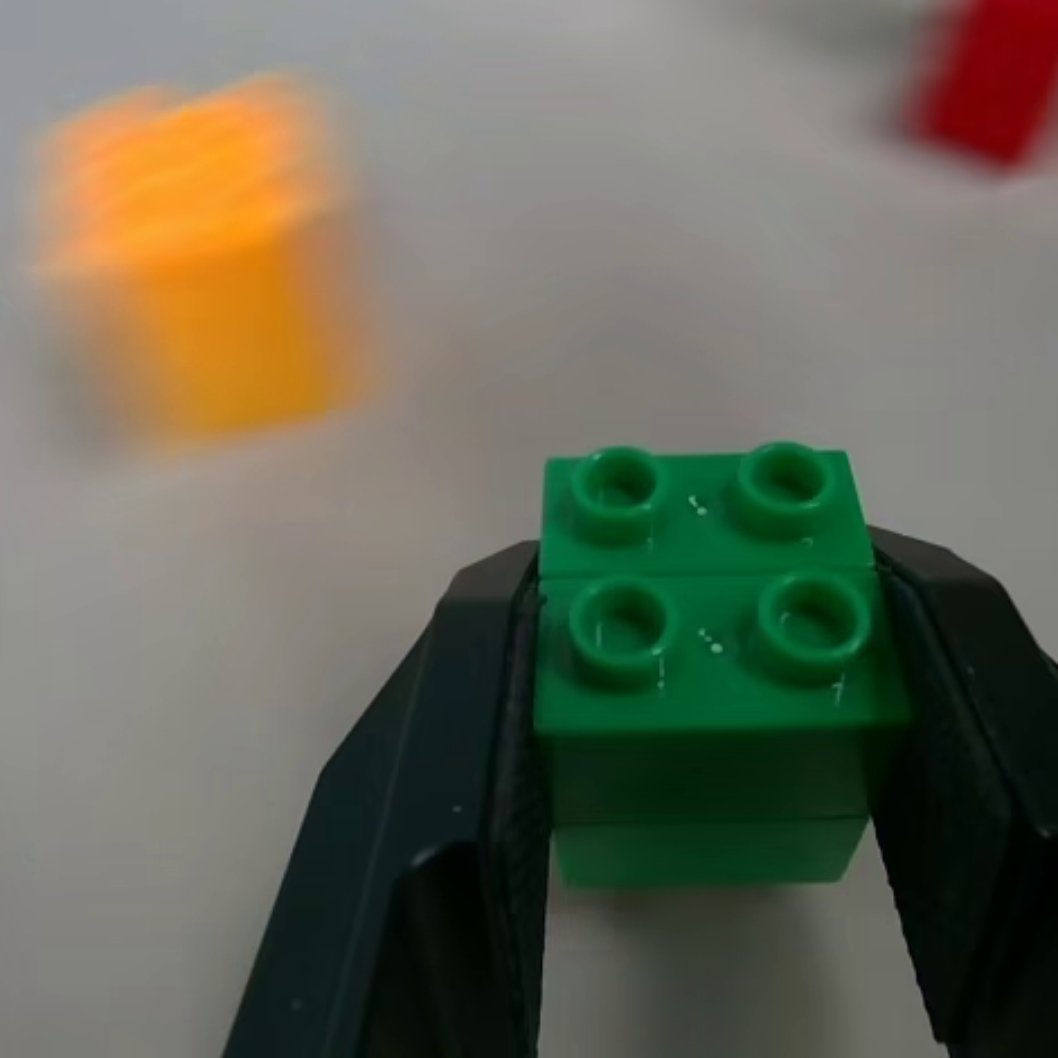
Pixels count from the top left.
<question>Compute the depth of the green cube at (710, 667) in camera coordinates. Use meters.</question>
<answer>It's roughly 0.076 meters from the lens.</answer>
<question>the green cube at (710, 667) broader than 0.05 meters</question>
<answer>no</answer>
